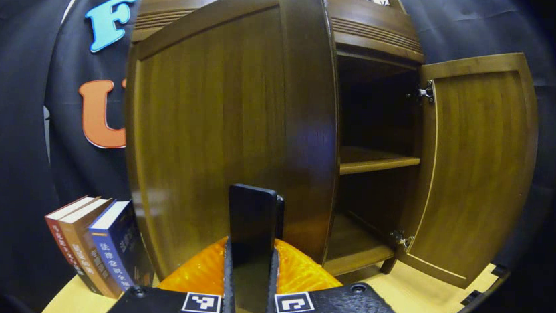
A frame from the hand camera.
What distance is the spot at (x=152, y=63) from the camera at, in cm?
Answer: Roughly 19.8 cm from the viewpoint.
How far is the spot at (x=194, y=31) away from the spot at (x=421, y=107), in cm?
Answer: I get 42.8 cm.
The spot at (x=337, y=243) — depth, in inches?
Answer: I'd estimate 20.8 in.
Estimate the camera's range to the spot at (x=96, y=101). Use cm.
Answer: The spot at (x=96, y=101) sits about 54.4 cm away.
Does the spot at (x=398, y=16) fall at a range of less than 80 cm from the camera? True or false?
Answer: true
